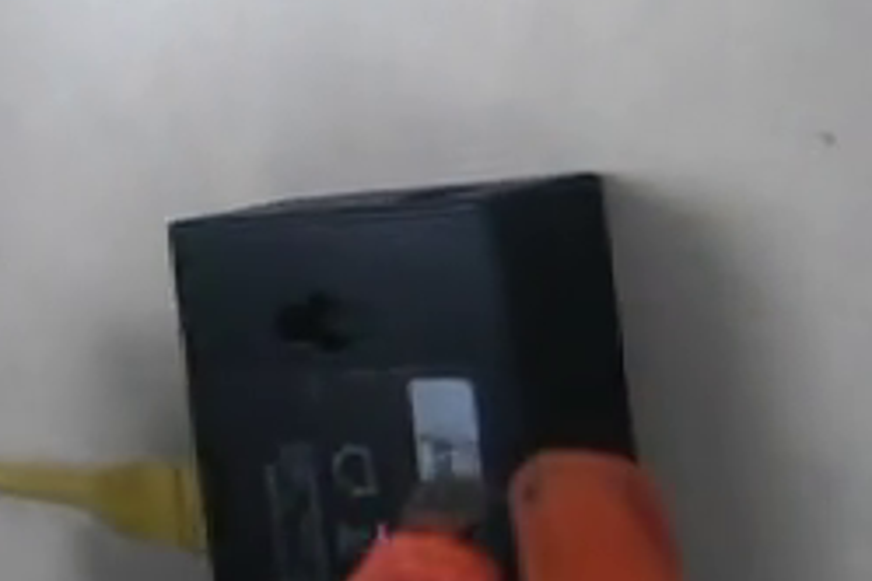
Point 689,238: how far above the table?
0.000m.
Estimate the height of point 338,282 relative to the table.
0.032m.
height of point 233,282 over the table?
0.031m.
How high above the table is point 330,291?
0.032m.
